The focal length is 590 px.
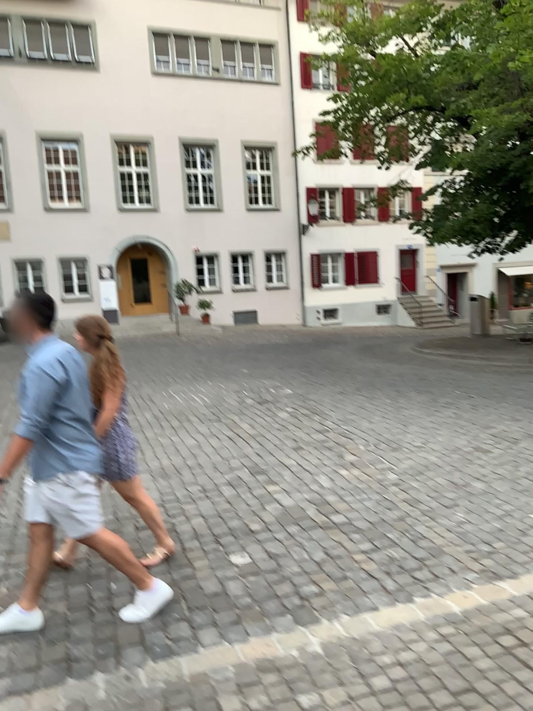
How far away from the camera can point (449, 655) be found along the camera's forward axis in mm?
2836

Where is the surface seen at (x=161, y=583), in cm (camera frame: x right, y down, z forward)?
(-63, 135, 349)

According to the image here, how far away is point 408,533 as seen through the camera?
413 cm

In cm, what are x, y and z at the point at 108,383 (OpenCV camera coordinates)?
(-96, 18, 358)

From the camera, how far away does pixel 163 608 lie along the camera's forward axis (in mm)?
3283

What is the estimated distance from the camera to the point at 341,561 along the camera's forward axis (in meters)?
3.78

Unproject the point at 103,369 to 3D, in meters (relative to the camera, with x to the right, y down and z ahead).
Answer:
(-1.00, 0.10, 3.58)

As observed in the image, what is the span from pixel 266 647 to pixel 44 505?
1336mm

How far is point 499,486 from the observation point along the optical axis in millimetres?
4918

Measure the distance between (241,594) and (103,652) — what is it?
83cm

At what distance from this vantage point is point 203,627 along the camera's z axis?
314 cm

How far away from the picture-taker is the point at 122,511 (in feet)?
15.2

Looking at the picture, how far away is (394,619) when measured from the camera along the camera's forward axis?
315cm

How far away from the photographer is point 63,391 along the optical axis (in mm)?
2877

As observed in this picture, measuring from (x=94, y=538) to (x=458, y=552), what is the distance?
89.9 inches
